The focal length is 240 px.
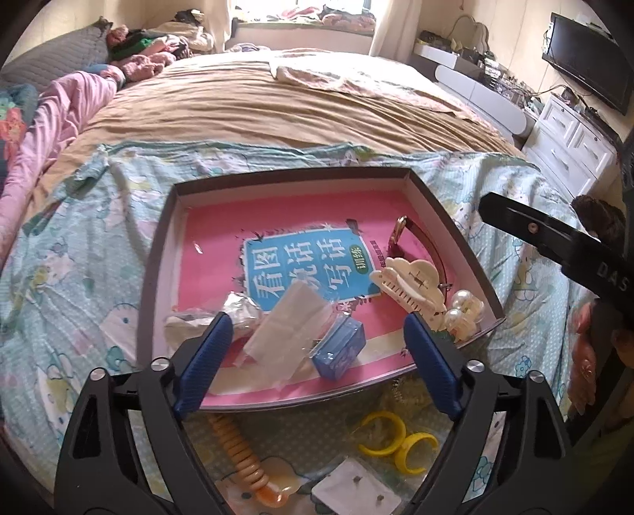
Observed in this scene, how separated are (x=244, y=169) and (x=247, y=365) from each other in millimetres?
257

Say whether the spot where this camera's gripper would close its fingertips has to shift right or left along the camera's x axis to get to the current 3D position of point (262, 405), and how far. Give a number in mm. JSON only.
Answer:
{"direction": "left", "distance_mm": 32}

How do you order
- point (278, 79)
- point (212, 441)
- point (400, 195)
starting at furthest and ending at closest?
point (278, 79), point (400, 195), point (212, 441)

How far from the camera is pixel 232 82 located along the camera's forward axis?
2.017 ft

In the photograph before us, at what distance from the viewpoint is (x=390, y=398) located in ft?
0.50

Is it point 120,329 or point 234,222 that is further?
point 234,222

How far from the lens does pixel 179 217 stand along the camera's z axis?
9.54 inches

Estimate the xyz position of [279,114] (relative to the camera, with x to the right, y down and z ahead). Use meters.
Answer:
(-0.078, -0.290, 0.450)

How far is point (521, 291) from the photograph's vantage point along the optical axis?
0.24 meters

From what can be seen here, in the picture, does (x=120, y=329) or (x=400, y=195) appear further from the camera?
(x=400, y=195)

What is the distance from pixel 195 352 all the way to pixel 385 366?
152mm

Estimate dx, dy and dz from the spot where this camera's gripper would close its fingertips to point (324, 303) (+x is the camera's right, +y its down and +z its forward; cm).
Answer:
(0.7, 0.5, 5.7)

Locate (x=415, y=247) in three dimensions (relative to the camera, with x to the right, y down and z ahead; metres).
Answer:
(0.110, -0.006, 0.259)

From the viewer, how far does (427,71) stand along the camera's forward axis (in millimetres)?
1714

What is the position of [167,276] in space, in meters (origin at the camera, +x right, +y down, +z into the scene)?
(-0.139, 0.022, 0.198)

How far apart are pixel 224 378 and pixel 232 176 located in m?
0.21

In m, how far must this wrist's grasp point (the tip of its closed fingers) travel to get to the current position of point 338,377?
0.06

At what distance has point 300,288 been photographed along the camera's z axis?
18.3cm

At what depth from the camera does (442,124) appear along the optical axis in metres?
0.52

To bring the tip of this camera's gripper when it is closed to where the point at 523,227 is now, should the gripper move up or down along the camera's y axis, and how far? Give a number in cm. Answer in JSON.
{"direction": "up", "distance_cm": 4.8}

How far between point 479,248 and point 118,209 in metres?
0.49

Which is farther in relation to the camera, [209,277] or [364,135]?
[364,135]

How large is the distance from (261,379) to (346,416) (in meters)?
0.07

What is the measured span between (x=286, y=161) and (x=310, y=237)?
0.494ft

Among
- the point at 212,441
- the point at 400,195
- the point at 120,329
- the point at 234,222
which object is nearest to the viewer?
the point at 212,441

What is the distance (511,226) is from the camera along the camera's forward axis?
0.10m

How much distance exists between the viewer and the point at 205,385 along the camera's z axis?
0.251ft
